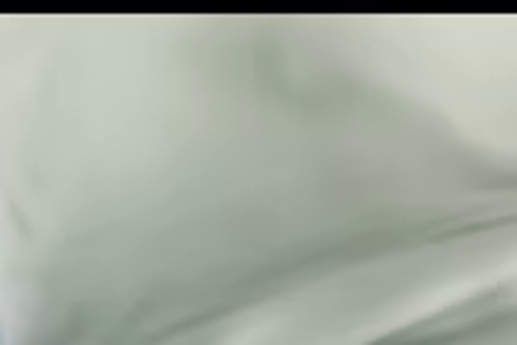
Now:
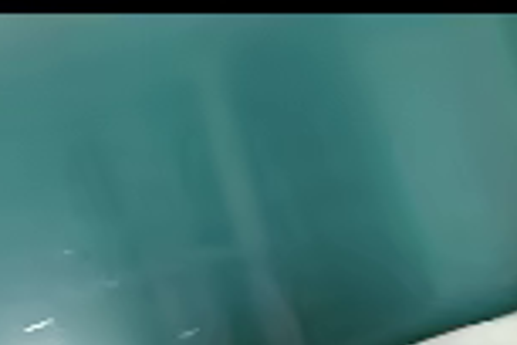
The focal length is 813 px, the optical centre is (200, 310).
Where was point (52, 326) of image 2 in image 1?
out of view
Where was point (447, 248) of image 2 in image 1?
out of view
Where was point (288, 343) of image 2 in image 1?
out of view
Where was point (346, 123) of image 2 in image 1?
out of view
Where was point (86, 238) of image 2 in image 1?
out of view
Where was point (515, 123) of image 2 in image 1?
out of view
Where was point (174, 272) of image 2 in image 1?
out of view
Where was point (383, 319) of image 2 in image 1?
out of view
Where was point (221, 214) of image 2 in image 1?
out of view
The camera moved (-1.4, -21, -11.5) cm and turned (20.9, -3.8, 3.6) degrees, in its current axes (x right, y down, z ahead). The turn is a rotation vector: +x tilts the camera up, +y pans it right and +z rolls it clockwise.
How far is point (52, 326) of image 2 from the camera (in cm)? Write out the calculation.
Same point in image 1: out of view, so can't triangulate
Depth by eye ≈ 41.5 cm
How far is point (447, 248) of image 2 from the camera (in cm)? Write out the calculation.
Same point in image 1: out of view, so can't triangulate
Depth by eye ≈ 42.0 cm
